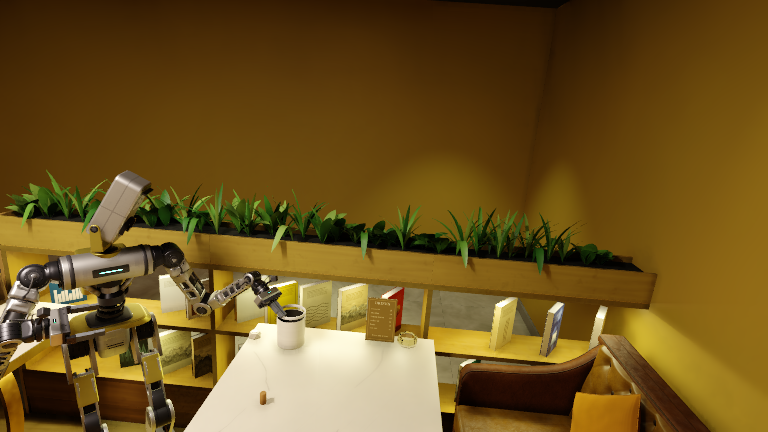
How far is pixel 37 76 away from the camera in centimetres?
409.2

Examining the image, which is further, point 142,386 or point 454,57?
point 454,57

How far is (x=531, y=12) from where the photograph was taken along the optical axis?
12.095 feet

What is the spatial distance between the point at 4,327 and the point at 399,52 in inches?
134.85

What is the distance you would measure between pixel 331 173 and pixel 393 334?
2478mm

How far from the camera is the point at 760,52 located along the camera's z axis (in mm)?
1469

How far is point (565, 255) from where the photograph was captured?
206.8 cm

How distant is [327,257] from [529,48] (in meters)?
2.892

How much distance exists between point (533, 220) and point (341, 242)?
2.293m

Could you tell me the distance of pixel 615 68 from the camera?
251.3cm

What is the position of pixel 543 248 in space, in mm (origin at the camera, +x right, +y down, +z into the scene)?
(800, 163, 2119)

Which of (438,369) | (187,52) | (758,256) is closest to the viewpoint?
(758,256)

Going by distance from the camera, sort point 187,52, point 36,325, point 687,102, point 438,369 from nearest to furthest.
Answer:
1. point 36,325
2. point 687,102
3. point 438,369
4. point 187,52

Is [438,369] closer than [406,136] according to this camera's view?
Yes

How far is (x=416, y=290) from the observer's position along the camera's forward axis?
427.2 centimetres

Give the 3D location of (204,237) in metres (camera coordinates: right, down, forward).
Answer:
(-0.860, 0.103, 2.025)

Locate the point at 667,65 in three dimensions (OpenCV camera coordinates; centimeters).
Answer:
(134.2, -71.3, 200.1)

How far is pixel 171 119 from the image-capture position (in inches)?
162.29

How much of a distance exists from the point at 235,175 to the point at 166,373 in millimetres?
2305

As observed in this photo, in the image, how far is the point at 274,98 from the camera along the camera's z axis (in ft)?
13.158

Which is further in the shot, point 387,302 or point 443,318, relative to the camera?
point 443,318

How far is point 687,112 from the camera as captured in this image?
1828 millimetres

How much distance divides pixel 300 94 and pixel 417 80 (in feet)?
3.625
